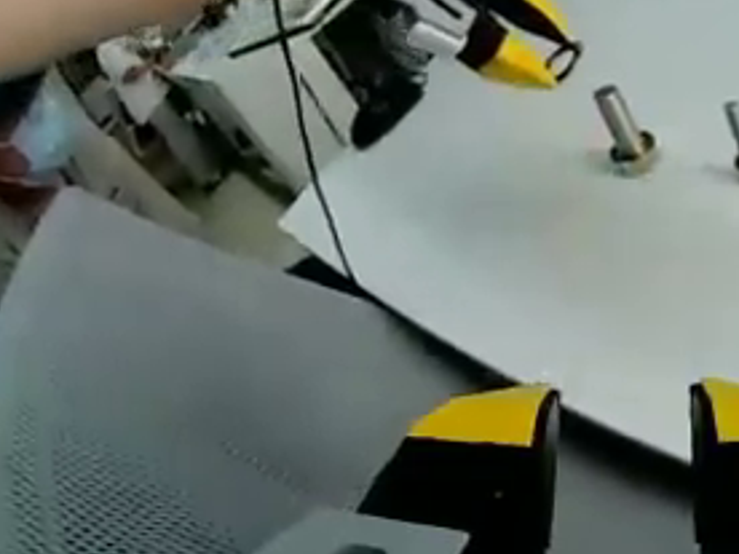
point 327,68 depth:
90 in.
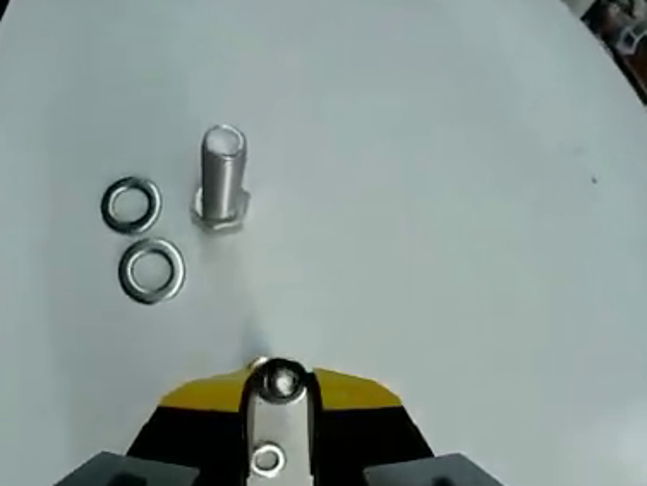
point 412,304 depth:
8 in.
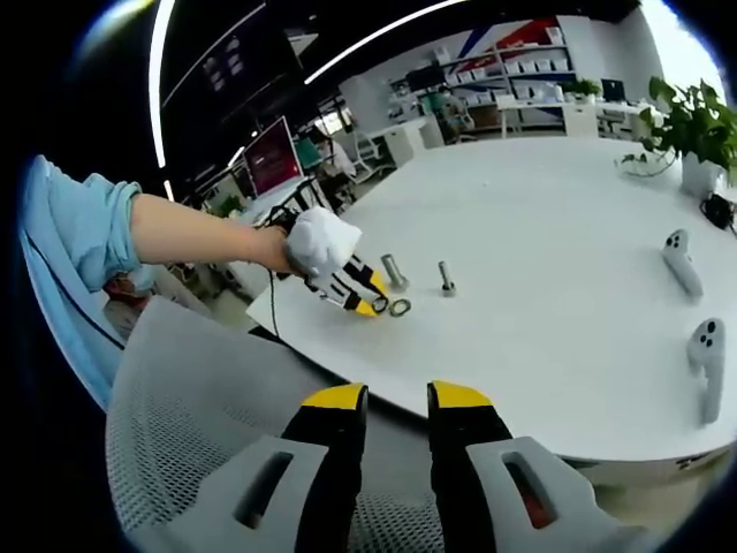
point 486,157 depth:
31 in.
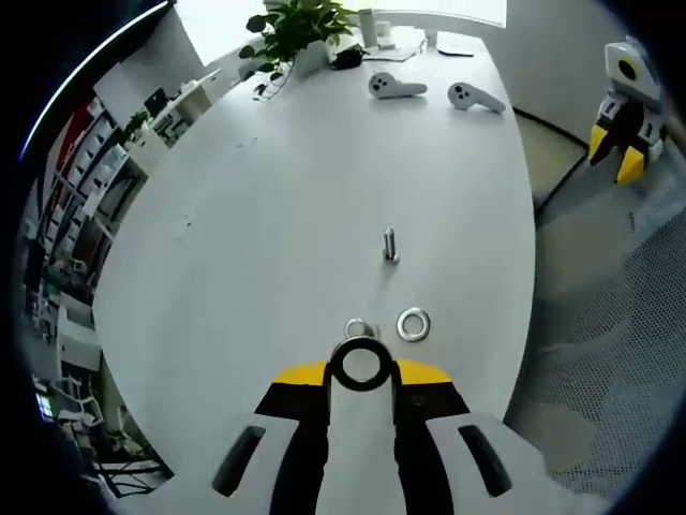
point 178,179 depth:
18 in.
